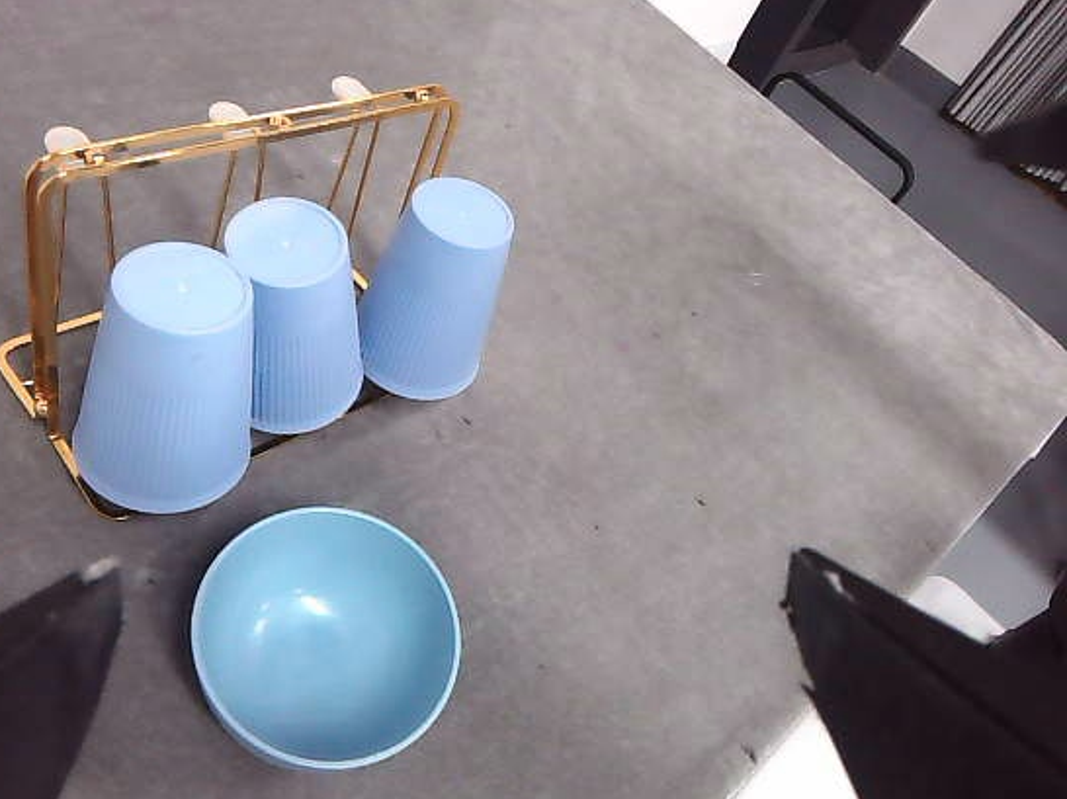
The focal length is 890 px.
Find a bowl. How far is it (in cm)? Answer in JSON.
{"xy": [327, 641], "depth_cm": 43.8}
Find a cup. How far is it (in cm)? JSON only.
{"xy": [161, 436], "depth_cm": 38.6}
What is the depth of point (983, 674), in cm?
8.6
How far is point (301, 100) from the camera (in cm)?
73.9
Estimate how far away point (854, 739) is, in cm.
10.4
